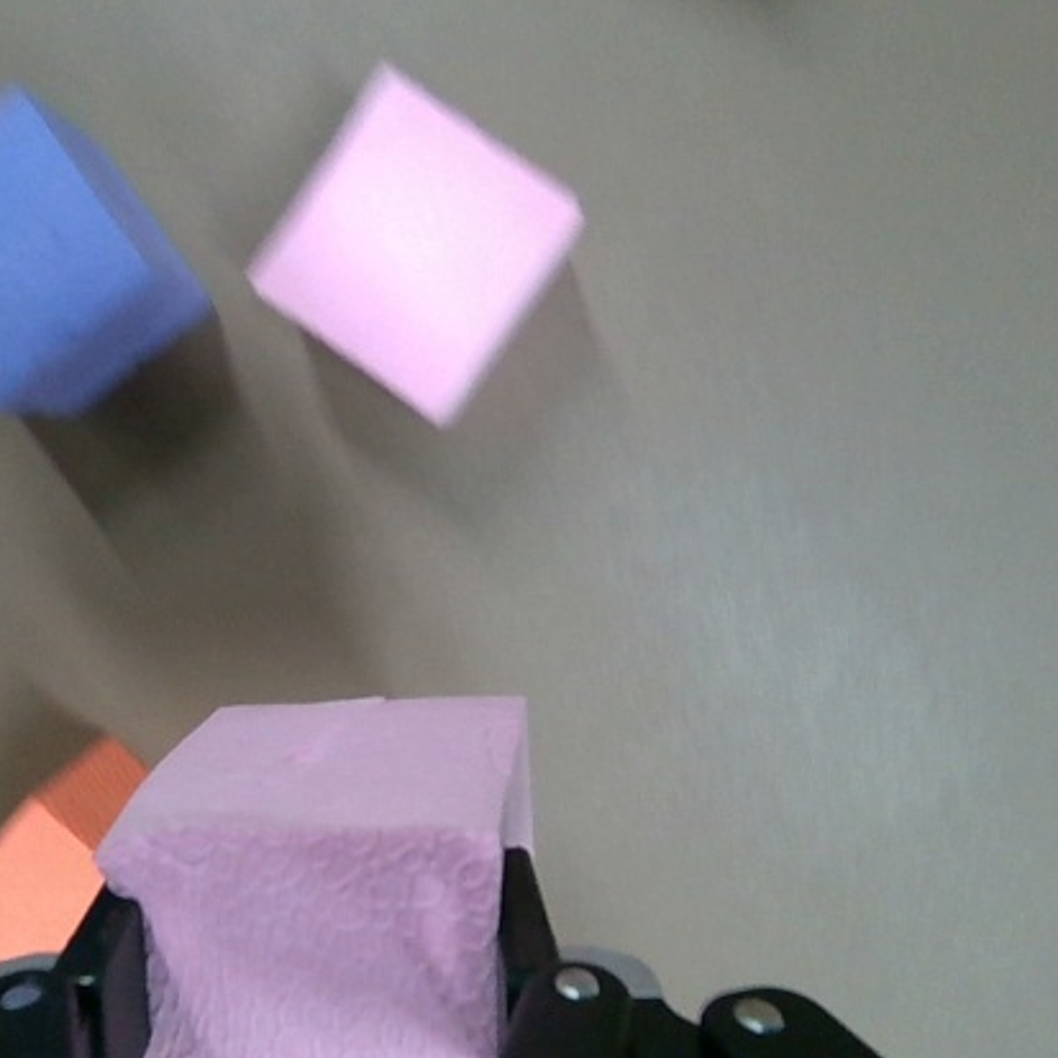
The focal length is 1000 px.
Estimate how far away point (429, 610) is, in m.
0.310
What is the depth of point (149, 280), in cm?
25.4
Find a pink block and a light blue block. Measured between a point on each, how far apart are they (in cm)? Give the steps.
Pink block: pixel (421, 236), depth ≈ 24.2 cm
Light blue block: pixel (16, 242), depth ≈ 25.1 cm
Offset in the image plane ≈ 10.3 cm
Depth offset = 25.1 - 24.2 = 0.9 cm
Total distance = sqrt(offset in the image plane^2 + depth offset^2) = sqrt(10.3^2 + 0.9^2) = 10.3 cm
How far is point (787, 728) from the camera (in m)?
0.304
